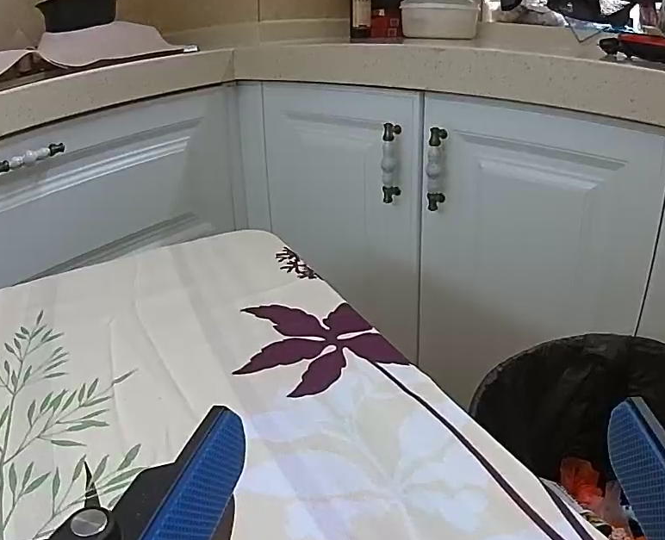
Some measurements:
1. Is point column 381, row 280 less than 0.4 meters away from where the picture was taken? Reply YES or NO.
NO
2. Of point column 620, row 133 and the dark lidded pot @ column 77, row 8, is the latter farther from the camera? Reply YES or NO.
YES
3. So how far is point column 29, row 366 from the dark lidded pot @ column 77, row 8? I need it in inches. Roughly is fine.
about 33 inches
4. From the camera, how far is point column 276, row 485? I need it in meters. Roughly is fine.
about 0.25 meters
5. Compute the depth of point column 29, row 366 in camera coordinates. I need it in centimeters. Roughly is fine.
about 35 centimeters
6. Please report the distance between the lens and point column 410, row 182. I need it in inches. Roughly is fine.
about 30 inches
